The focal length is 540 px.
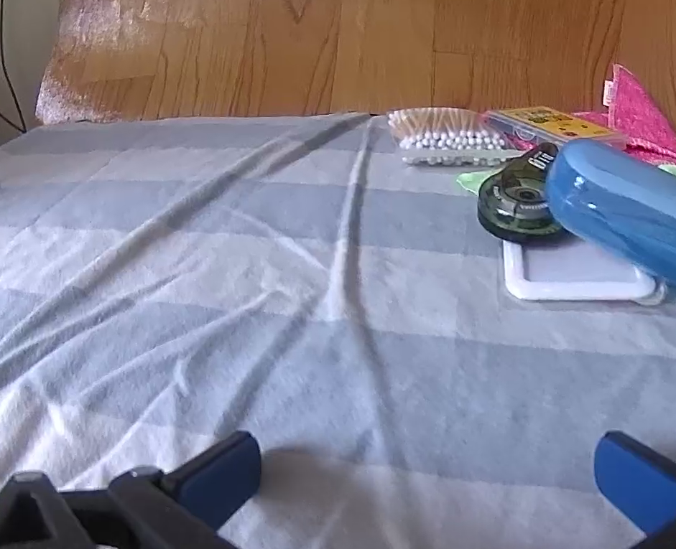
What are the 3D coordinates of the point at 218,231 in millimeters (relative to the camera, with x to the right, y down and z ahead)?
(-62, -22, 272)

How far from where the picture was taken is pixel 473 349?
192mm

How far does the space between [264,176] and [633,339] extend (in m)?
0.23

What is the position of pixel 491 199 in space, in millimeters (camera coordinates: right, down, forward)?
(72, -37, 247)

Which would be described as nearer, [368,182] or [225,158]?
[368,182]

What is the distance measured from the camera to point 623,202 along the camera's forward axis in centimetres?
19.1

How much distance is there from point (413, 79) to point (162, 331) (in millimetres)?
361

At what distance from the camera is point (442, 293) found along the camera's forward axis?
0.22 meters

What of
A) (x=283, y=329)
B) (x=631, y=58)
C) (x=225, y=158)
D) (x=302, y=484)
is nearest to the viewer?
(x=302, y=484)

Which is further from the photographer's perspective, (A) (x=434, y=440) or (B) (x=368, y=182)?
(B) (x=368, y=182)

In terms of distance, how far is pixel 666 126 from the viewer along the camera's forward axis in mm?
367

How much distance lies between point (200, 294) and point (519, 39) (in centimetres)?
39.1

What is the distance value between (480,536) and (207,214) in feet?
0.71

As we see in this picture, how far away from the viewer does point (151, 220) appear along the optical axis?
275 millimetres

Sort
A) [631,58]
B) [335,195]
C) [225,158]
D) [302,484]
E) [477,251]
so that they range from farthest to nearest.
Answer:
[631,58], [225,158], [335,195], [477,251], [302,484]

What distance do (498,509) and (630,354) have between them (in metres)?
0.09

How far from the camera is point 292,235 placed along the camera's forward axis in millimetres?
265

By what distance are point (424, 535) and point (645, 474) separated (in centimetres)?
6.1

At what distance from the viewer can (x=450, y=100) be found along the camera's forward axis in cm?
46.9

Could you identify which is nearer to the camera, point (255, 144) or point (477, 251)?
point (477, 251)

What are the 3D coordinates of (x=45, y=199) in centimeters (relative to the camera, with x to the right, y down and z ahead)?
(-20.1, -5.3, 32.4)

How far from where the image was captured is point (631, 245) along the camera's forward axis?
0.644 ft

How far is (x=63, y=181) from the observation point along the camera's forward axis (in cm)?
34.5
